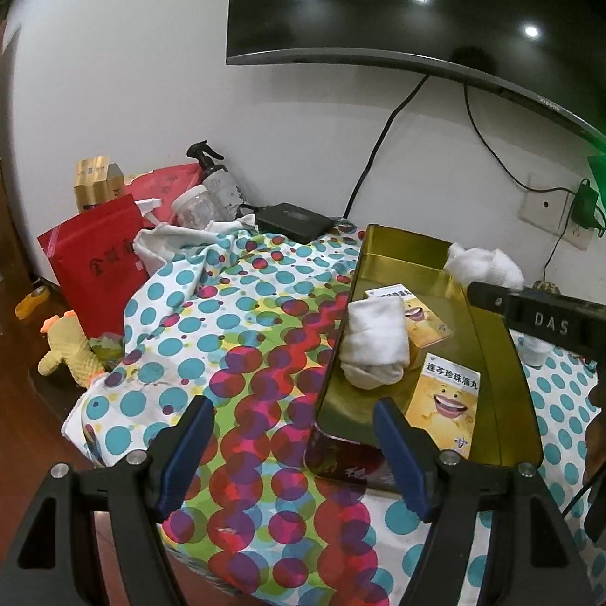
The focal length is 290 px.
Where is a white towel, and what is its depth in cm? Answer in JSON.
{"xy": [373, 352], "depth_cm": 19.0}
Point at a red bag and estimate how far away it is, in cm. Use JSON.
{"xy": [96, 266], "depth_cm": 30.7}
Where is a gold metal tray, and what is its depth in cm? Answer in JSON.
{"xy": [409, 259], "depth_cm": 39.9}
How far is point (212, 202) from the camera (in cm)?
44.3
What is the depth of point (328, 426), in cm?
19.5
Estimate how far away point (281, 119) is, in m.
0.427
